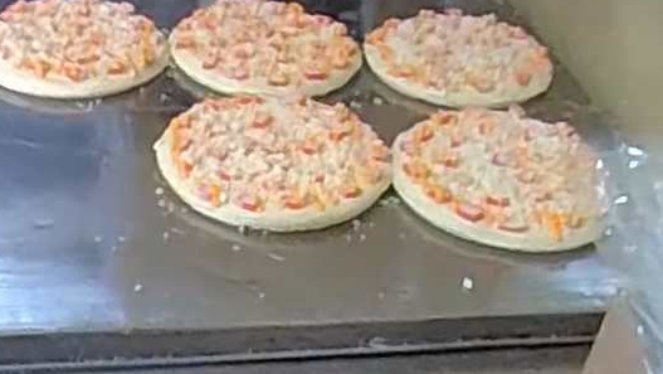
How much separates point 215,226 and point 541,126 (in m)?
0.34

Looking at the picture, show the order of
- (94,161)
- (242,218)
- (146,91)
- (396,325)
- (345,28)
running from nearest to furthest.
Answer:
1. (396,325)
2. (242,218)
3. (94,161)
4. (146,91)
5. (345,28)

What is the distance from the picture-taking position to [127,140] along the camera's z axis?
838 millimetres

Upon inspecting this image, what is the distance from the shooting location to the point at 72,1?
962 mm

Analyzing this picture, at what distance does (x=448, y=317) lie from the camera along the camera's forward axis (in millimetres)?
668

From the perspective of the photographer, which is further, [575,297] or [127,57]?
[127,57]

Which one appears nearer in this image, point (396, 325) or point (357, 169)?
point (396, 325)

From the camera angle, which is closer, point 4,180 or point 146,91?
point 4,180

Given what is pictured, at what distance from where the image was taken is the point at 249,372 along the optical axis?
0.64m

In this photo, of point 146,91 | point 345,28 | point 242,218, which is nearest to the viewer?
point 242,218

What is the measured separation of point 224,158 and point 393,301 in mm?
204

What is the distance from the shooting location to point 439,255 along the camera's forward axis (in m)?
0.74

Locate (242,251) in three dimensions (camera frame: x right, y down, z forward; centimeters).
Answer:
(-7.1, 5.1, 70.8)

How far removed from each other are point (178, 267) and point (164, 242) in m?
0.04

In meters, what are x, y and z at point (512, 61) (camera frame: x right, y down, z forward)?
(0.200, -0.139, 0.985)

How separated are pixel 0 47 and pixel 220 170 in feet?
0.99

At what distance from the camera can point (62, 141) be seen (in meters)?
0.82

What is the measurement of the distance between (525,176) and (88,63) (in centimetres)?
43.9

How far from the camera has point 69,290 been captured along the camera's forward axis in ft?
2.42

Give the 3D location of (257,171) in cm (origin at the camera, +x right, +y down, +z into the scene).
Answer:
(-6.3, -1.3, 75.6)

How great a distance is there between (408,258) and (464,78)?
282 millimetres

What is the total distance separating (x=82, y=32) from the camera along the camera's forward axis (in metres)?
0.93

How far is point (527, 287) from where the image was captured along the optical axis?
0.72 m
